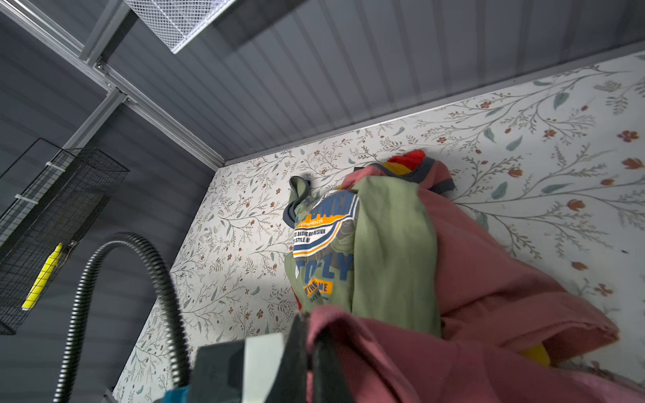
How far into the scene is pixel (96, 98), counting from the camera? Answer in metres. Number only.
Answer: 0.663
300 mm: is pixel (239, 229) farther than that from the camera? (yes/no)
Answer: yes
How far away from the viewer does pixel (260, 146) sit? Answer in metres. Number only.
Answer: 0.817
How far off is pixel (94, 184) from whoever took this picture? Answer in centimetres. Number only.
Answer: 62.6
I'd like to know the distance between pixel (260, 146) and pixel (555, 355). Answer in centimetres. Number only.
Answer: 79.2
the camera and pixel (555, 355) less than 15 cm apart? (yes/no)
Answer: no
